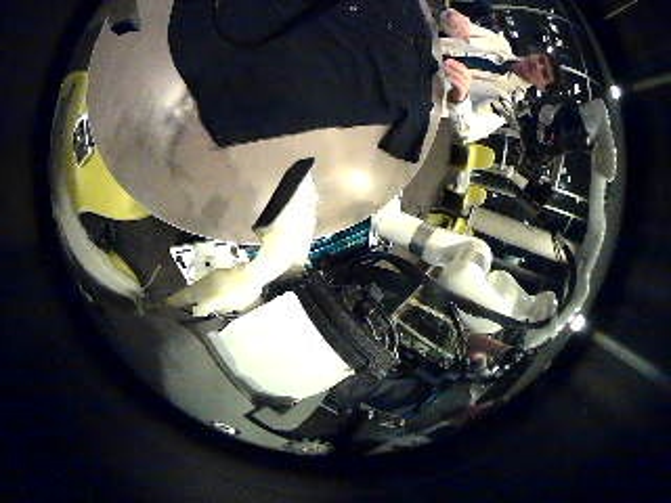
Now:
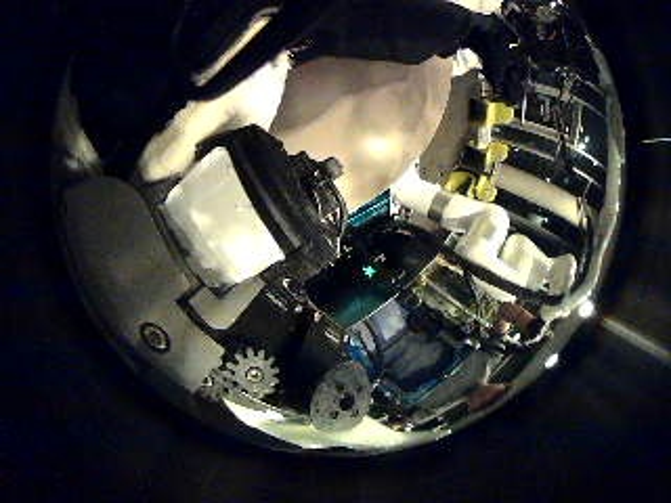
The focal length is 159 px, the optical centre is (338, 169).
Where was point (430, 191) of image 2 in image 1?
[412, 224]
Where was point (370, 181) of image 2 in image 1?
[354, 204]
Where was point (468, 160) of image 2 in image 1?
[447, 203]
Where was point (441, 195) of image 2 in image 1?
[423, 229]
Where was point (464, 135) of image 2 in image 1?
[444, 178]
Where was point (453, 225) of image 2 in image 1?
[436, 257]
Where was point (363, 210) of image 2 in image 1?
[342, 237]
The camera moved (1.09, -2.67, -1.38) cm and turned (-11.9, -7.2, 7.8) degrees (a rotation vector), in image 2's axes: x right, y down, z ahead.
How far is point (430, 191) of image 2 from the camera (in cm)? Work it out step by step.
Same point in image 1: (412, 224)
Lens distortion: too large to triangulate
Depth ≈ 38.4 cm
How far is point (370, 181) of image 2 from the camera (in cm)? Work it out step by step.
Same point in image 1: (354, 204)
Lens distortion: small
Without the rotation = (354, 204) rotated by (11.9, 7.2, -7.8) degrees = (376, 167)
Disparity in y = 167 - 181 = -14 px
Pixels from centre = 167 - 169 = -2 px
Depth = (focal length · move down - pixels from centre · move ahead) / disparity = (159 · (-2.67) - (-2) · (-1.38)) / (-14) = (-424.53 - 2.76) / (-14) = -427.29 / (-14) = 30.5 cm
